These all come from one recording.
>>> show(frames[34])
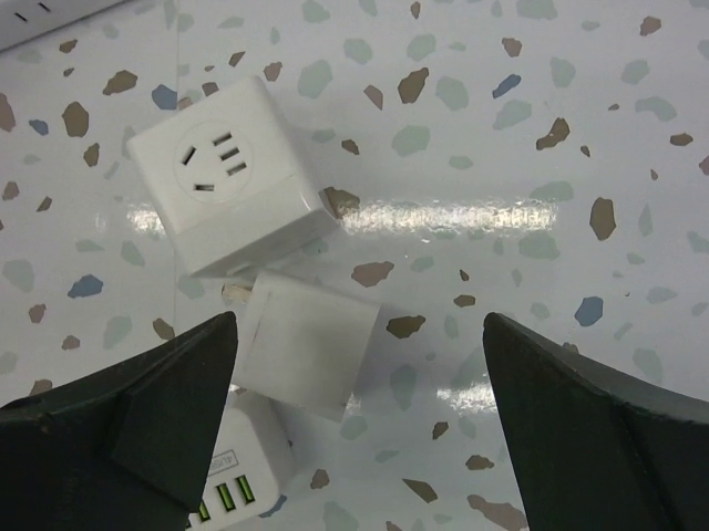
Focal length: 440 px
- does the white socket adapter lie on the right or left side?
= left
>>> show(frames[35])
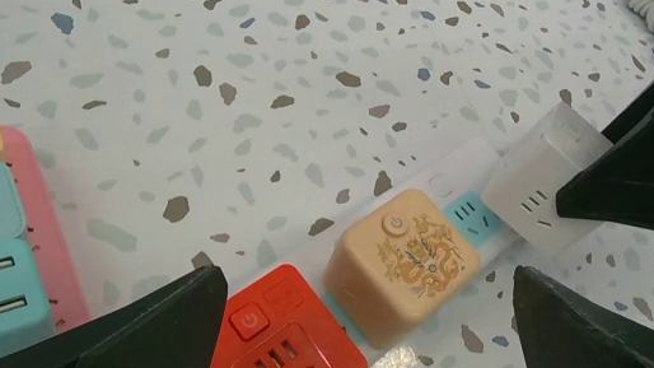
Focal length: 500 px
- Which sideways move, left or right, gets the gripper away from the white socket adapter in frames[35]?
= left
